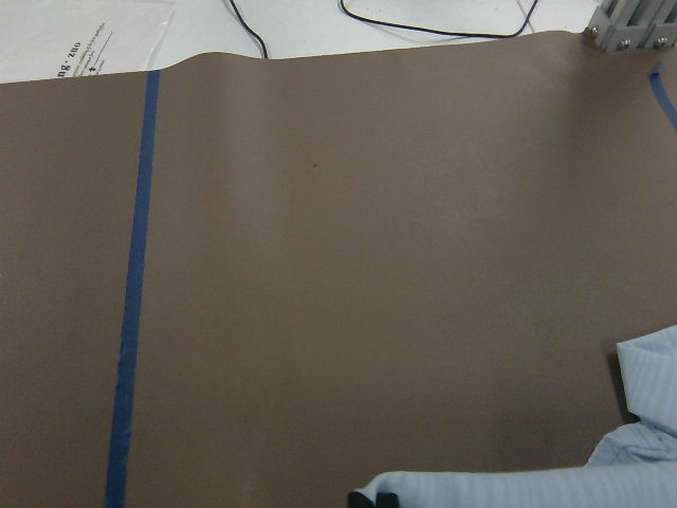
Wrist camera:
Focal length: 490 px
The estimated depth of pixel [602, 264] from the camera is 31.2 centimeters.
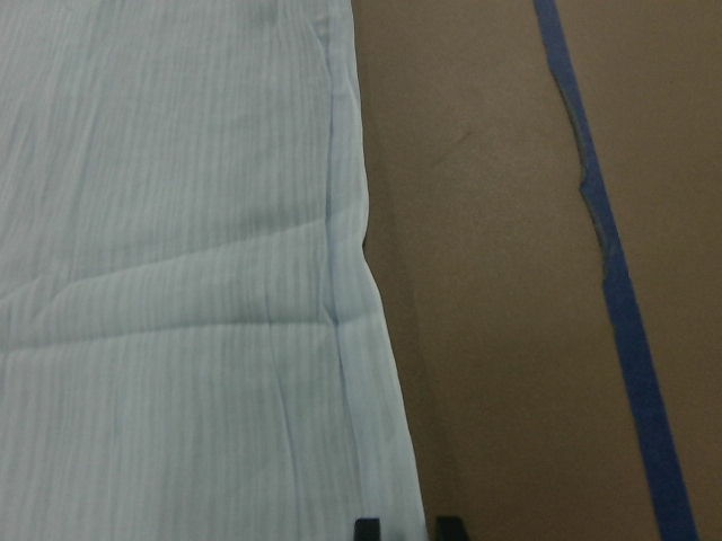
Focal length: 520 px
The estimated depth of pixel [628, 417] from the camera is 16.1 centimeters.
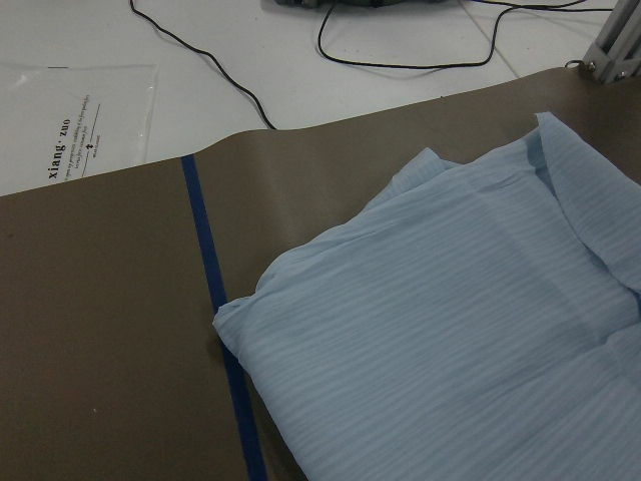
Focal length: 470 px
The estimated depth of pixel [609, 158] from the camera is 38.1 centimeters.
